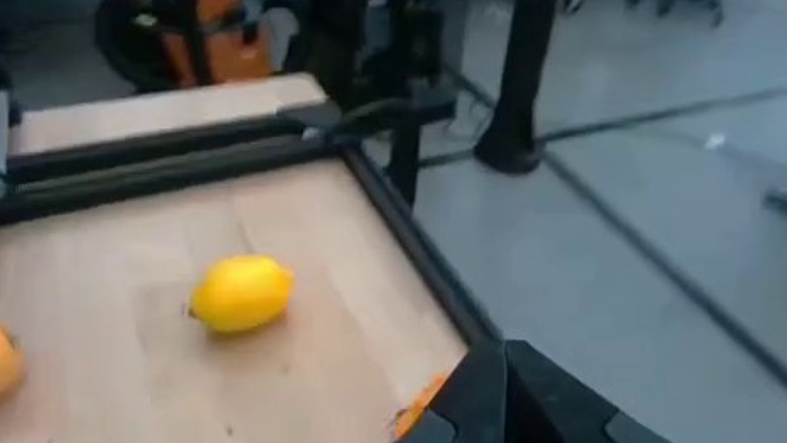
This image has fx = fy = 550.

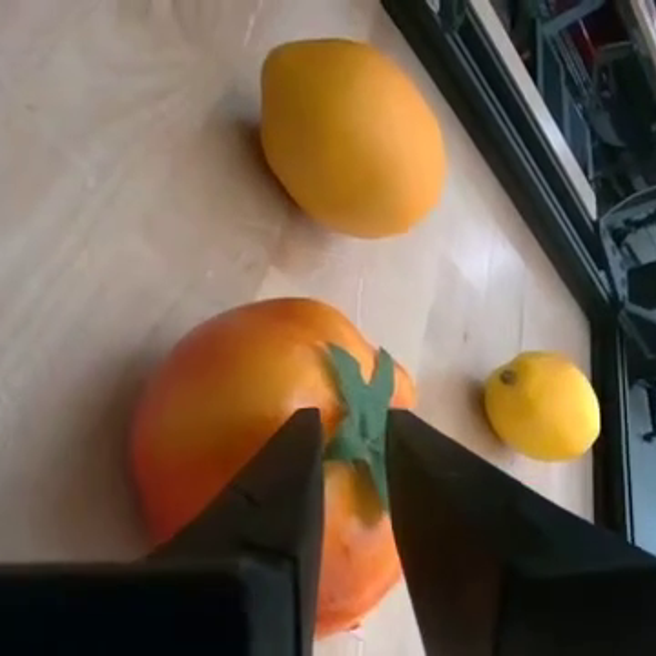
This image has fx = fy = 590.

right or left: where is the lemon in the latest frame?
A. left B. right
B.
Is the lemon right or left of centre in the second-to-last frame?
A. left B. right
A.
